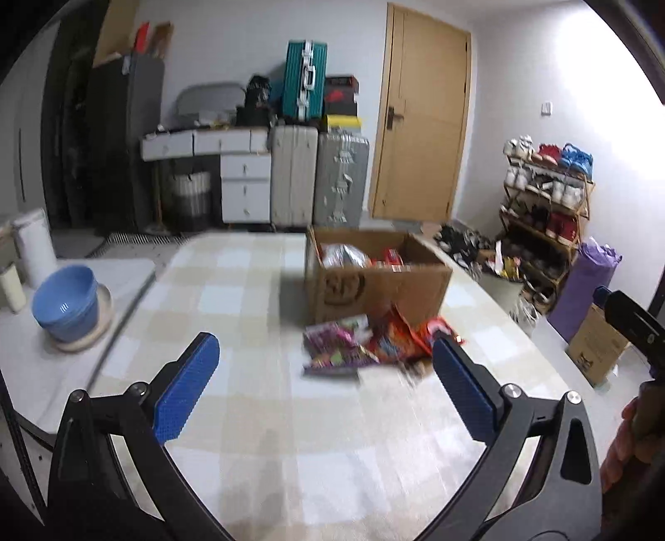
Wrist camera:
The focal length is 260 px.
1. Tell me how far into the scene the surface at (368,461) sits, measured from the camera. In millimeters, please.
It's about 241 millimeters away.
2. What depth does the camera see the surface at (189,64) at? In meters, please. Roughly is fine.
1.75 meters, roughly.
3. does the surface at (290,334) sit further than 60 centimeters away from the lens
Nope
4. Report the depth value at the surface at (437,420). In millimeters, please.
It's roughly 293 millimeters from the lens.
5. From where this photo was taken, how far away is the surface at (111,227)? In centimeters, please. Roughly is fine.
194 centimeters or so.
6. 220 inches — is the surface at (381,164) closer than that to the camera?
Yep
